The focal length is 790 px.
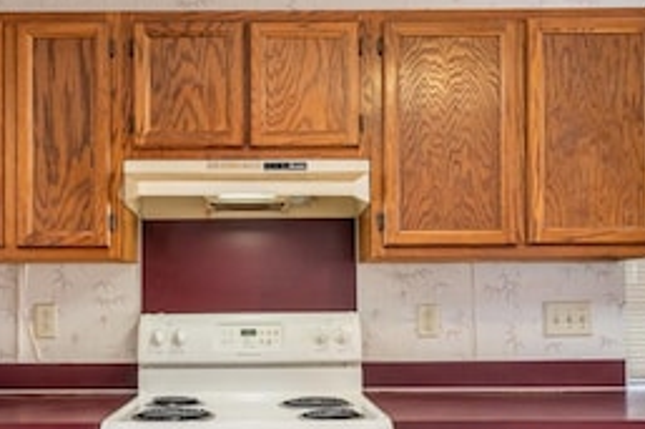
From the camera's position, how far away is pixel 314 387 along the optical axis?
261 cm

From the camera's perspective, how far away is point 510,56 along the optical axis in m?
2.59

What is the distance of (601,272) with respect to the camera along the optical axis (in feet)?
9.43

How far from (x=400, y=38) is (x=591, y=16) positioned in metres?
0.59

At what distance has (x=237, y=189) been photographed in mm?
2402

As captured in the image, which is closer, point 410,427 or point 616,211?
point 410,427

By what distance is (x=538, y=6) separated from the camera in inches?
116

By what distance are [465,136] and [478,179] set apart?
14 centimetres

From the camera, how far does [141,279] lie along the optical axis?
8.92 ft

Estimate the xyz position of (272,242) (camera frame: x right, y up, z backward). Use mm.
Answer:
(-181, -102, -2752)

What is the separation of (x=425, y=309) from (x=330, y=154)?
26.9 inches

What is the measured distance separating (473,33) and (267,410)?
1335 mm

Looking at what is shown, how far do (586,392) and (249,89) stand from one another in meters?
1.54

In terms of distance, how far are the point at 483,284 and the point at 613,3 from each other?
43.2 inches

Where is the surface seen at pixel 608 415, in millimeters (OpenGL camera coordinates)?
(785, -561, -2197)

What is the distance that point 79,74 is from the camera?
8.17 ft

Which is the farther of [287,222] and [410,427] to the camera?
[287,222]

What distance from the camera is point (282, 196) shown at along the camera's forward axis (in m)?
2.49

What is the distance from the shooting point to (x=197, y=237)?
2733mm

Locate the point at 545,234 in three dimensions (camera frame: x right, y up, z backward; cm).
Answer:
(69, -7, -254)

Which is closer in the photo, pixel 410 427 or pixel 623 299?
pixel 410 427
